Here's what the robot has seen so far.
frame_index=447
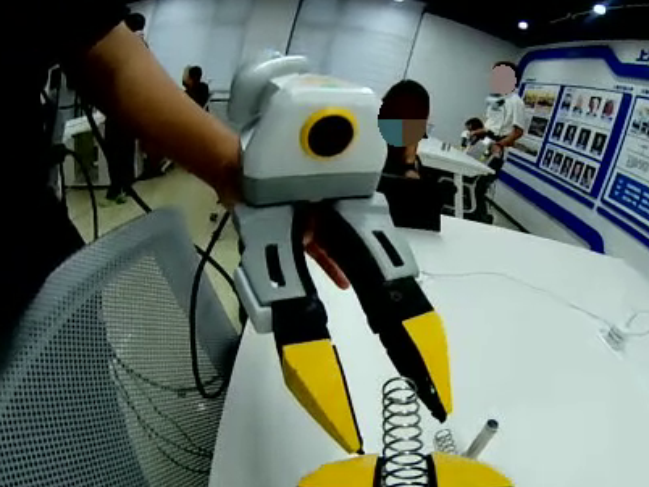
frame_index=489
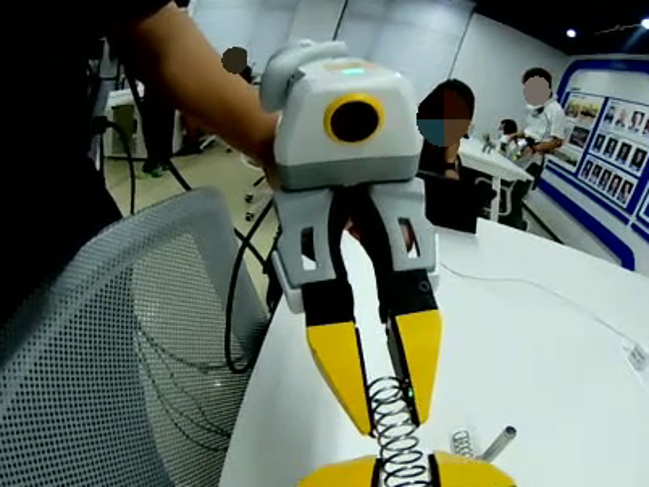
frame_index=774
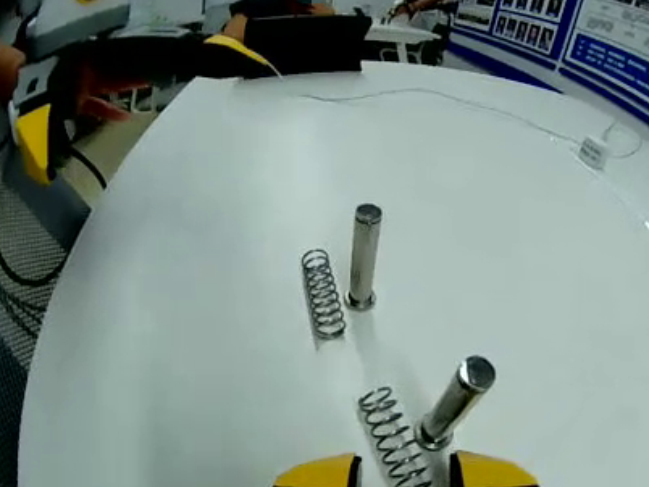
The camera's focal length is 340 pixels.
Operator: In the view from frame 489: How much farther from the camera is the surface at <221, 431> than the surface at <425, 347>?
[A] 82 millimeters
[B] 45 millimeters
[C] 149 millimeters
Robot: C
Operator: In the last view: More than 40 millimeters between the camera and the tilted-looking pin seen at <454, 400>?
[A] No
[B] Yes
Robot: B
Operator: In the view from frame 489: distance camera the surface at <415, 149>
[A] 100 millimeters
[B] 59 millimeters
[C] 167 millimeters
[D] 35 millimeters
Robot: C
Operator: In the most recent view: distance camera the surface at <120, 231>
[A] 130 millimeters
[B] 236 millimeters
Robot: B
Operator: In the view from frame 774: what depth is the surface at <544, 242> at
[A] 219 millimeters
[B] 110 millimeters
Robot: A
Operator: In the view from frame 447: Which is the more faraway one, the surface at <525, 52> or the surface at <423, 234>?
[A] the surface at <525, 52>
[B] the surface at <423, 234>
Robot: A
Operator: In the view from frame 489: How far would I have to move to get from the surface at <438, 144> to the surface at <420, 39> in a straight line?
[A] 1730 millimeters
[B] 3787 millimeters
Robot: B
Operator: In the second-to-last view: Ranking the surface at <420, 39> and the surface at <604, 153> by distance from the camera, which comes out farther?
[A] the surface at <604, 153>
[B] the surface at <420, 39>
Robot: B
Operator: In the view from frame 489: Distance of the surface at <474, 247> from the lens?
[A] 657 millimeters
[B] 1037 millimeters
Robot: A
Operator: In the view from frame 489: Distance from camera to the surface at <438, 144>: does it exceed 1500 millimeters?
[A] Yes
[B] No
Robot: B
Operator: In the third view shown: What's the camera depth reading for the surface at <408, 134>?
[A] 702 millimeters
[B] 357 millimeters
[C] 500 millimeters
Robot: B
